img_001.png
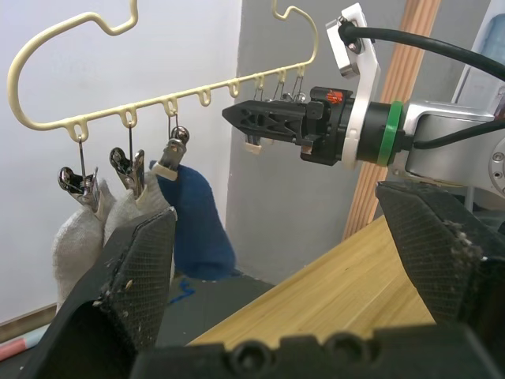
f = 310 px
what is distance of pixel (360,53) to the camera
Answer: 0.218 m
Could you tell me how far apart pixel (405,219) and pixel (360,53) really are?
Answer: 0.169 m
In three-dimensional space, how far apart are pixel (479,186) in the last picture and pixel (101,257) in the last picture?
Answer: 0.245 m
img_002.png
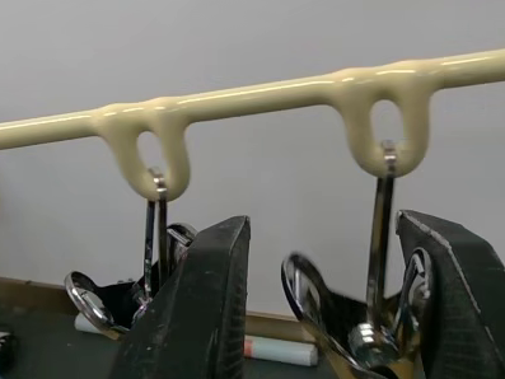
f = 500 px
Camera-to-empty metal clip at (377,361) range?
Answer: 0.099 m
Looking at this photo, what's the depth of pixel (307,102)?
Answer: 0.105 m
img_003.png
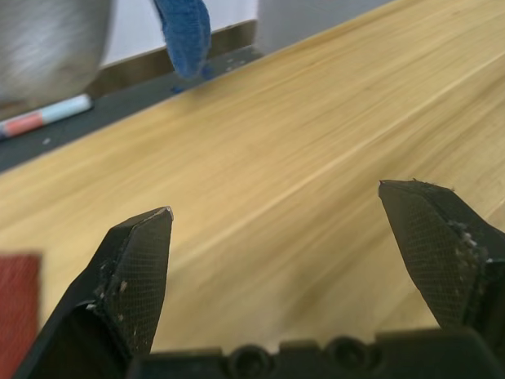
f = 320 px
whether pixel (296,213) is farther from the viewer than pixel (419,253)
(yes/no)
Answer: yes
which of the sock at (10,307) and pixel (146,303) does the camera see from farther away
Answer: the sock at (10,307)
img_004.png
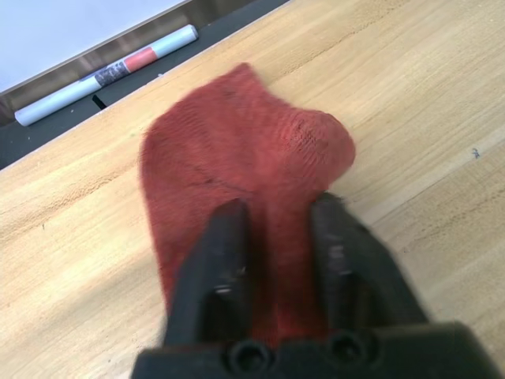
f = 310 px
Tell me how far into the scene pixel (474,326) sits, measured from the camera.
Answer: 0.099 m
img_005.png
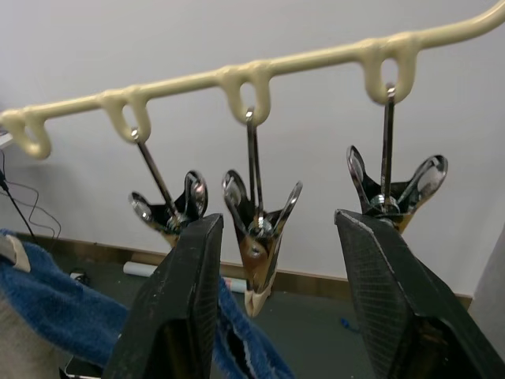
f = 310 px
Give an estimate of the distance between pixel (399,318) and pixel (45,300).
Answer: 0.184 m
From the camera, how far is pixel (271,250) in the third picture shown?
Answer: 0.177 m
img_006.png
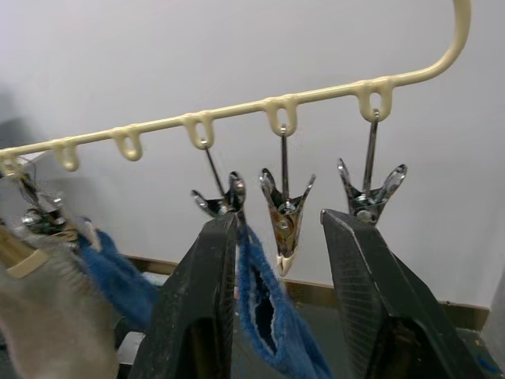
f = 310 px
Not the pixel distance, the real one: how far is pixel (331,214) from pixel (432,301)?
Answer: 0.041 m
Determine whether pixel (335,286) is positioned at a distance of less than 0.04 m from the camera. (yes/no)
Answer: no
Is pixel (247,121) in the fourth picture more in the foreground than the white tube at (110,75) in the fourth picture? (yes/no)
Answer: yes
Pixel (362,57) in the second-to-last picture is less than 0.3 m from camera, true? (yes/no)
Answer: yes
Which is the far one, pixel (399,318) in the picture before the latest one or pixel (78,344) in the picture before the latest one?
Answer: pixel (78,344) in the picture before the latest one
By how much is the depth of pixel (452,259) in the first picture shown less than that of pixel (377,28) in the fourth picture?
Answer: 0.083 m
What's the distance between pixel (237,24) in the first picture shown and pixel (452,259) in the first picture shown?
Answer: 1.038 m
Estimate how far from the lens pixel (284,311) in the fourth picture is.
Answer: 0.082 m
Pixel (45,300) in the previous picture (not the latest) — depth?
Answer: 0.169 m
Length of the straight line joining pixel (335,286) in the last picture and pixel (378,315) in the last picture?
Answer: 0.031 m
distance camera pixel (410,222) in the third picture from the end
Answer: 0.112 m
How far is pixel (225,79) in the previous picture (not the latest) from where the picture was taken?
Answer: 0.164 m
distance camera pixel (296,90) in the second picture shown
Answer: 0.105 m
